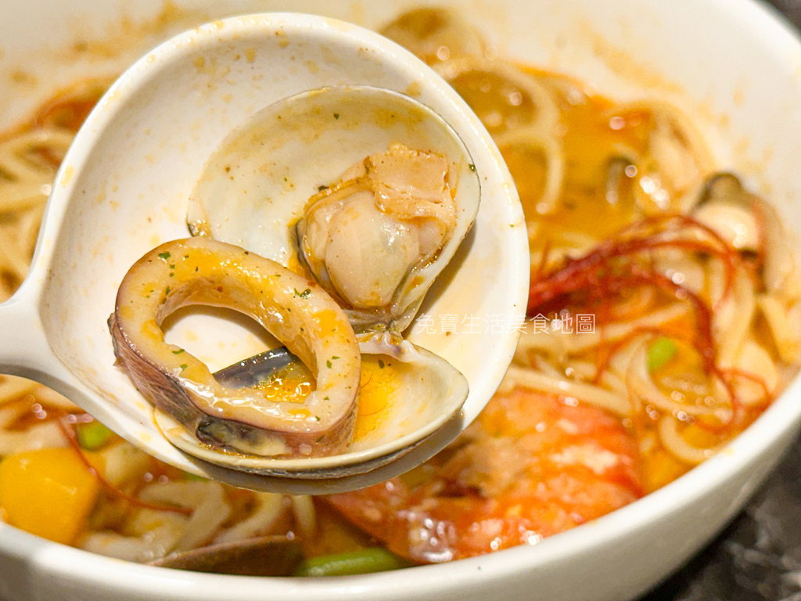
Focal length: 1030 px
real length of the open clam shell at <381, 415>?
4.1 centimetres

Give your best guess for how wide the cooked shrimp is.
2.6 centimetres

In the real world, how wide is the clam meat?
2.1 centimetres

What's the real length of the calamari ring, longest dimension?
3.7 centimetres

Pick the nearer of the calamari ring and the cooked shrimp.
The calamari ring

